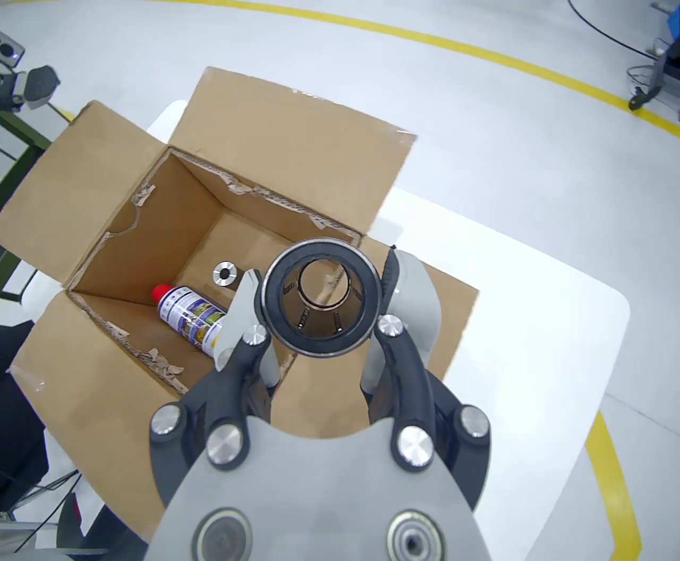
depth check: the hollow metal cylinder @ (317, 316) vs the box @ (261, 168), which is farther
the box
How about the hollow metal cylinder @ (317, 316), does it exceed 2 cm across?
yes
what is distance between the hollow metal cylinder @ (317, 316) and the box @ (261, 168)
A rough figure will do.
24 cm
